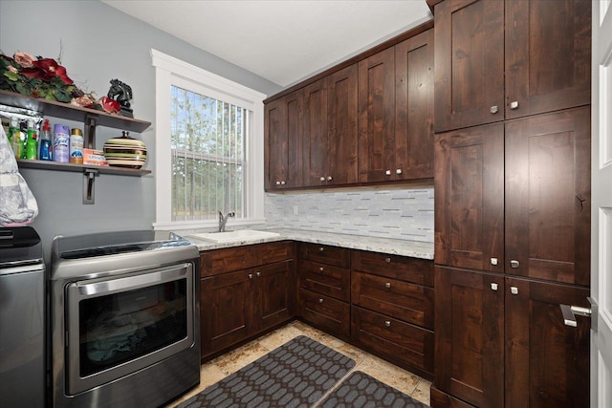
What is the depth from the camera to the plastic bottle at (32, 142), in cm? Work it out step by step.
Edge pixels: (32, 119), (31, 159)
Actual span parallel to the image plane ≈ 25.2 cm
Span in the image = √((32 - 31)² + (159 - 119)²) = 40 px
Focal length ≈ 260 px
Distance from the camera = focal length × actual span / span in the image = 260 × 25.2 / 40 = 163.8 cm
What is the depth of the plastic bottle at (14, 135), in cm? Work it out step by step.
Edge pixels: (14, 117), (16, 158)
Actual span parallel to the image plane ≈ 25.1 cm
Span in the image = √((16 - 14)² + (158 - 117)²) = 41 px
Distance from the camera = focal length × actual span / span in the image = 260 × 25.1 / 41 = 159.2 cm
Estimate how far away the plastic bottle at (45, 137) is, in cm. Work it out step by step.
Edge pixels: (45, 119), (45, 160)
Actual span parallel to the image plane ≈ 27.2 cm
Span in the image = 160 - 119 = 41 px
Distance from the camera = focal length × actual span / span in the image = 260 × 27.2 / 41 = 172.5 cm
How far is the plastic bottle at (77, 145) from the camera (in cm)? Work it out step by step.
Edge pixels: (76, 128), (76, 163)
Actual span parallel to the image plane ≈ 24.8 cm
Span in the image = 163 - 128 = 35 px
Distance from the camera = focal length × actual span / span in the image = 260 × 24.8 / 35 = 184.2 cm
